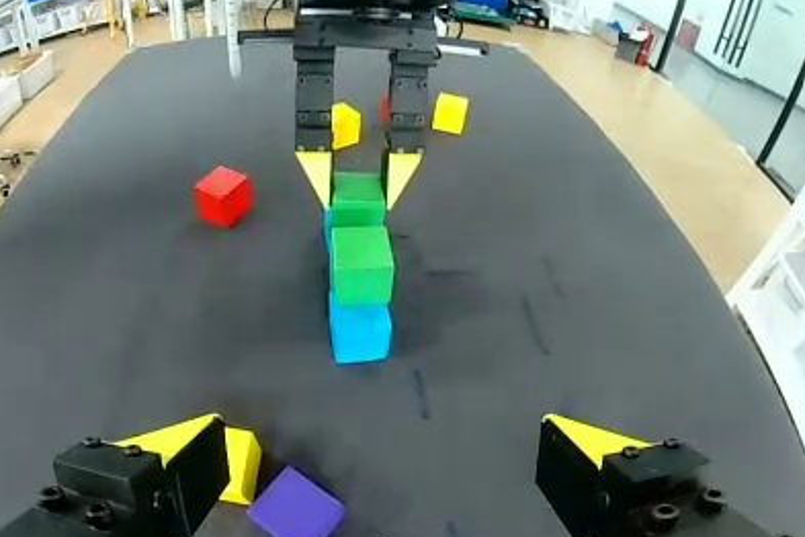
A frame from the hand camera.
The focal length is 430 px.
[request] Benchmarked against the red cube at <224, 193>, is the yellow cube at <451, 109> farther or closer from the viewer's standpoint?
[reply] farther
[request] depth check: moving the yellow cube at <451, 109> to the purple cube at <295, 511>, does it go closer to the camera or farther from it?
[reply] closer
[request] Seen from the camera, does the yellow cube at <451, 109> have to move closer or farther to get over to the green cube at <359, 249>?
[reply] closer
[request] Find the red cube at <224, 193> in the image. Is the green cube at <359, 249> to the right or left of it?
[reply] right
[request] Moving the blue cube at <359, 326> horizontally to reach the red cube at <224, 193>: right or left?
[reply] left
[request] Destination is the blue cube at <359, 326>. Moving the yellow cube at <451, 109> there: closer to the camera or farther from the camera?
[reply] closer
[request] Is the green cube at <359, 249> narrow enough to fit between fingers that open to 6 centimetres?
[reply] Yes
